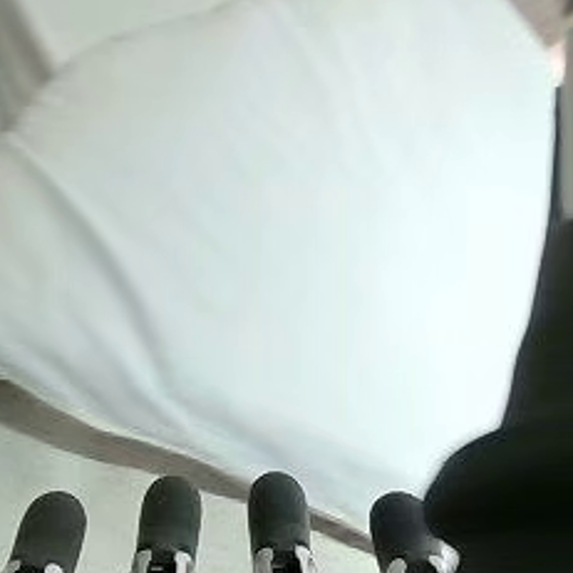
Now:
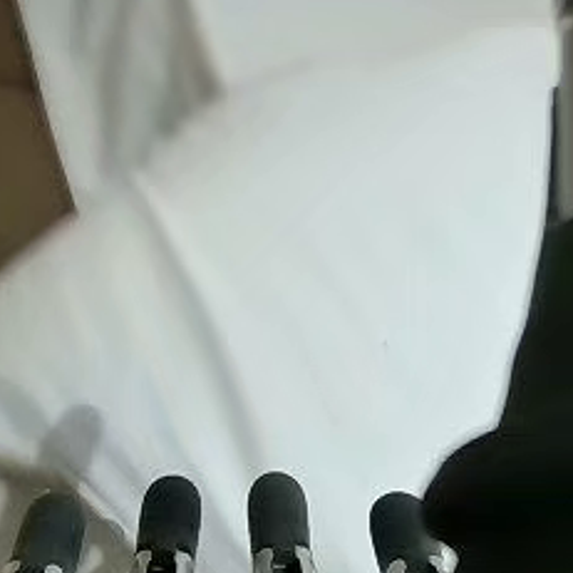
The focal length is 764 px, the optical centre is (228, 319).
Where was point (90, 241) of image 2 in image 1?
out of view
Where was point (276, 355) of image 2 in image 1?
[159, 273]
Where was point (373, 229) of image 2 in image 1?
[205, 172]
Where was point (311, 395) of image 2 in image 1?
[188, 298]
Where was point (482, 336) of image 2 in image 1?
[288, 243]
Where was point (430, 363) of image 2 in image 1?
[260, 266]
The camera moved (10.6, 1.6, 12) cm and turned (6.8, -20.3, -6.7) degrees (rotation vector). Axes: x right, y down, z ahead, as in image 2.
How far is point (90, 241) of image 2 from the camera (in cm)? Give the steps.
In image 1: out of view, so can't triangulate
Estimated depth ≈ 39.1 cm
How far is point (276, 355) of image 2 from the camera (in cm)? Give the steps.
In image 1: (159, 273)
Lens distortion: small
Corrected for the turn = (159, 273) rotated by (-6.8, 20.3, 6.7) degrees = (435, 373)
Disparity in x = 435 − 276 = 159 px
Pixels from centre = 435 − 228 = 207 px
Depth = (focal length × move right − pixels from centre × move ahead) ÷ disparity = (764 × 10.6 − 207 × 12) ÷ 159 = (8098.4 − 2484) ÷ 159 = 5614.4 ÷ 159 = 35.3 cm
